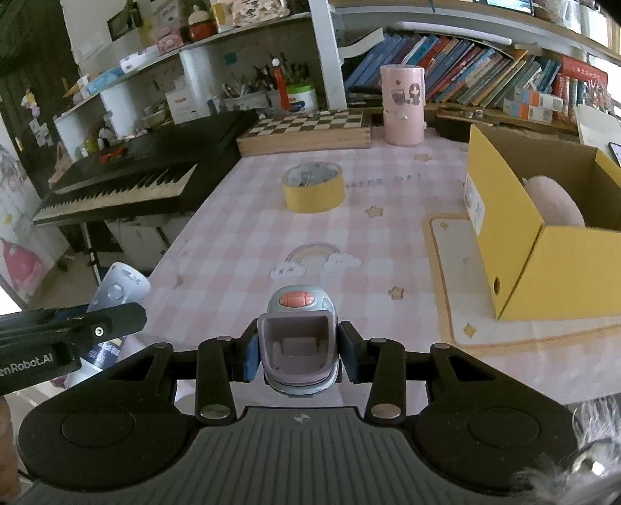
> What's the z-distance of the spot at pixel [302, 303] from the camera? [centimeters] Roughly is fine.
roughly 13 cm
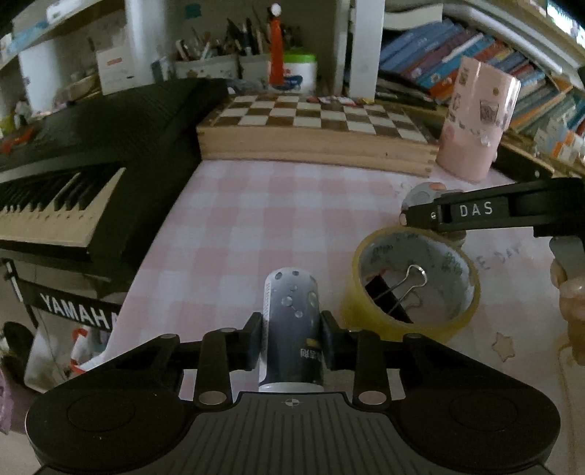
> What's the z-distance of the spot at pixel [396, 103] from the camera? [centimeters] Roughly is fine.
roughly 39 cm
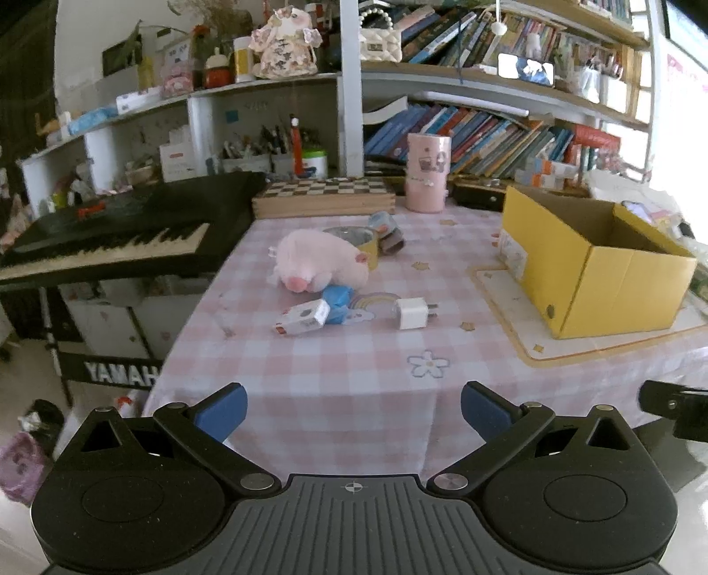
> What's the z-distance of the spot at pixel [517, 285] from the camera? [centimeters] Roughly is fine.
roughly 43 cm
